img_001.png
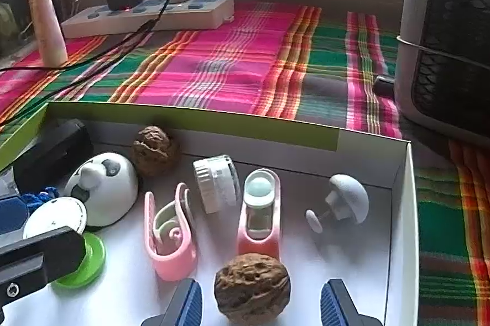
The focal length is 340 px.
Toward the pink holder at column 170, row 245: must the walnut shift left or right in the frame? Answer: Left.
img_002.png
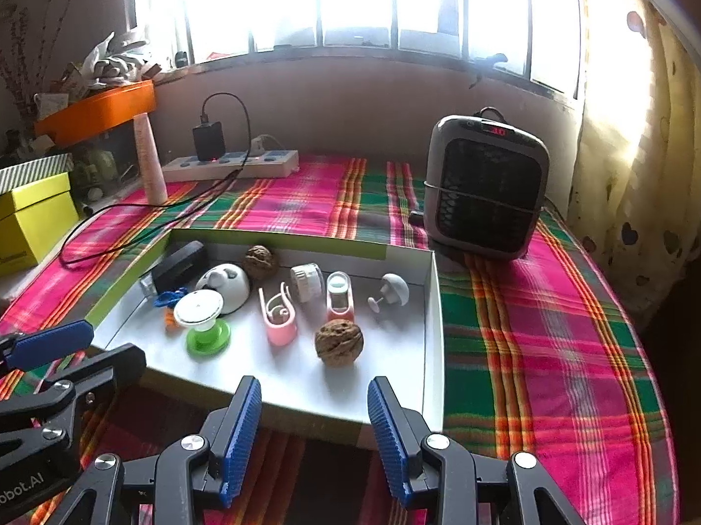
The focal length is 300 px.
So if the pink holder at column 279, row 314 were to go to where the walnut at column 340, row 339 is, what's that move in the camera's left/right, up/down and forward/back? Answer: 3.9cm to the right, 1.4cm down and 3.4cm back.
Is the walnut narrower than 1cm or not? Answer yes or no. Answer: No.
